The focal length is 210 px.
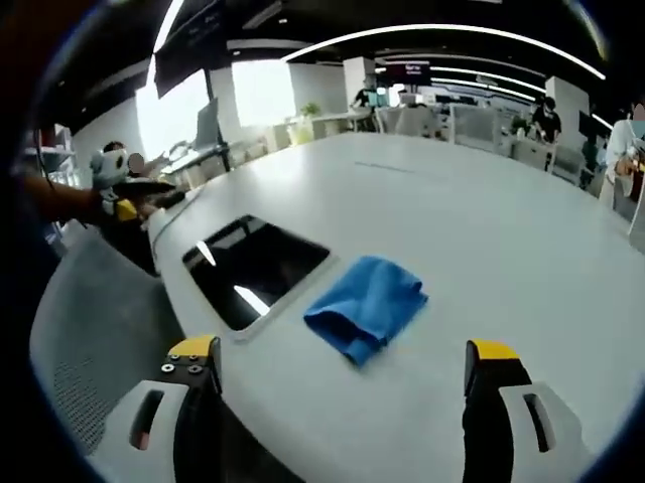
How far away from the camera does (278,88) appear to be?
3.769m

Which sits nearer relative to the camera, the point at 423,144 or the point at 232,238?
the point at 232,238

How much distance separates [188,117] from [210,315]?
4090 mm

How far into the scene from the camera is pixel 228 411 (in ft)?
0.411

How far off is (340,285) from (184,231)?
392 mm

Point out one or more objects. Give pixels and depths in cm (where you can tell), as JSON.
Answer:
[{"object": "cloth", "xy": [368, 304], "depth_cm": 18.7}, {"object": "mirror", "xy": [254, 267]}, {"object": "grey mesh chair", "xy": [91, 342]}]

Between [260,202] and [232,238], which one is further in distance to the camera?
[260,202]

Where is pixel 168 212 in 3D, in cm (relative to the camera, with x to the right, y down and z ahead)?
(-52.8, -10.9, 52.5)

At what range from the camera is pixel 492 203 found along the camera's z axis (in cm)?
35.2

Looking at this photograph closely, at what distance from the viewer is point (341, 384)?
0.481ft

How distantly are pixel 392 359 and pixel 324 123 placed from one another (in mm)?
4328

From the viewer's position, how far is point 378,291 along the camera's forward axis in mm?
197

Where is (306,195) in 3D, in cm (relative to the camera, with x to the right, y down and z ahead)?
(-5.7, -10.9, 44.1)

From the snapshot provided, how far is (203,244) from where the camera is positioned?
1.090ft

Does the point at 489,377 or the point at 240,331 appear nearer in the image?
the point at 489,377

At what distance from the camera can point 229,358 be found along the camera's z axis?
0.169 meters

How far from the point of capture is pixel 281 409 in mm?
131

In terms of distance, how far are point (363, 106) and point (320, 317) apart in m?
4.653
